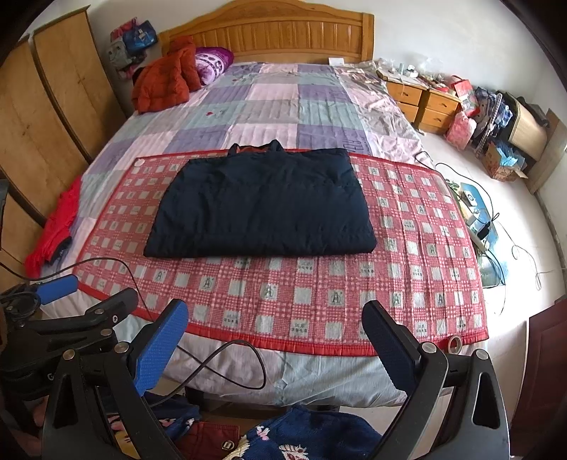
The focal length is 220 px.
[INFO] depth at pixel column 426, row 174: 70.0 cm.
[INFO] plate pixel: Not in frame.
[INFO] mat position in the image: column 319, row 293
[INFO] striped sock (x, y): No striped sock visible.
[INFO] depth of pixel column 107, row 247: 60.7 cm.
